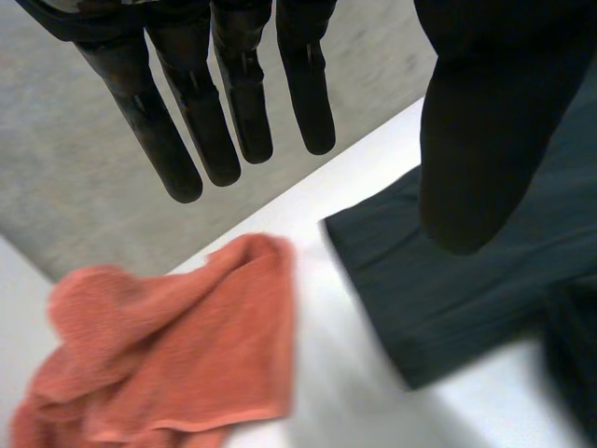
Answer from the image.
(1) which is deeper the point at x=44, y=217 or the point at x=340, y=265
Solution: Probably the point at x=44, y=217.
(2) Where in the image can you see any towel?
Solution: x=169, y=355
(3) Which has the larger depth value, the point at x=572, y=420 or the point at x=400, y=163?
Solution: My answer is the point at x=400, y=163.
